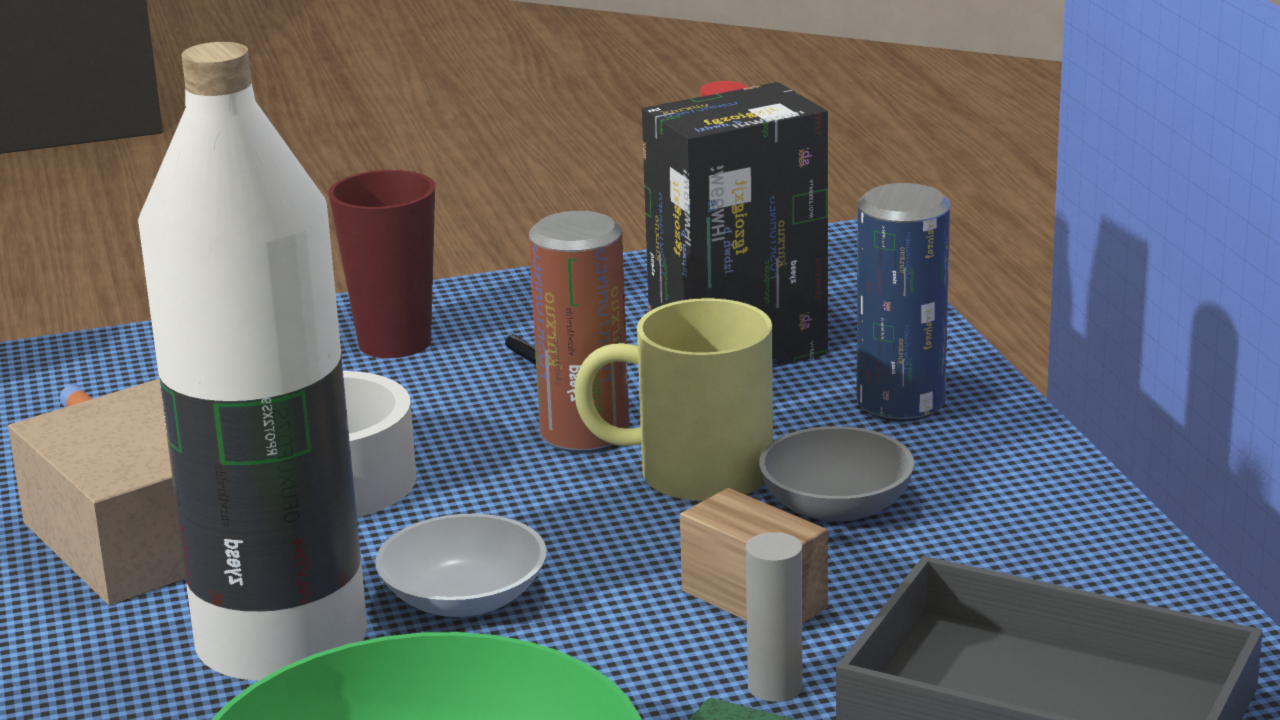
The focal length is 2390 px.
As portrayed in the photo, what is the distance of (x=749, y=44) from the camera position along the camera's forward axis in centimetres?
473.5

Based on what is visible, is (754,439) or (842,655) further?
(754,439)

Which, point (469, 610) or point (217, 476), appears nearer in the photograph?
point (217, 476)

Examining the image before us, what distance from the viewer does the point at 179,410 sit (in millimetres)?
1132

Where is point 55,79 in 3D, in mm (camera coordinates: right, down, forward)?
(-1047, -502, 4275)

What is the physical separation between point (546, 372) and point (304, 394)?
0.877ft

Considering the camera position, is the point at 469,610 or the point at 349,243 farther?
the point at 349,243

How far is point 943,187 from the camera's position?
400.6 centimetres

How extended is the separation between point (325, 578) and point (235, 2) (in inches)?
161.22

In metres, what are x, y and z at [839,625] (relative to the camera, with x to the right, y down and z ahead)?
(0.101, 0.135, 1.212)

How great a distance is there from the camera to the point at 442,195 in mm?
4048

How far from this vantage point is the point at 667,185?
1436 mm

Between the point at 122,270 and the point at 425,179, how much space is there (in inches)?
94.21

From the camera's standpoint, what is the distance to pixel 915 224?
135.6 centimetres

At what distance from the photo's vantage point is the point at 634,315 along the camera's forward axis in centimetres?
156.5

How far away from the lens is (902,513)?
1.31 metres

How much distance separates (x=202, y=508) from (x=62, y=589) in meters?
0.16

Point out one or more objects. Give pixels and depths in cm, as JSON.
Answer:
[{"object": "bowl", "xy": [461, 563], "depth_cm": 127.1}]
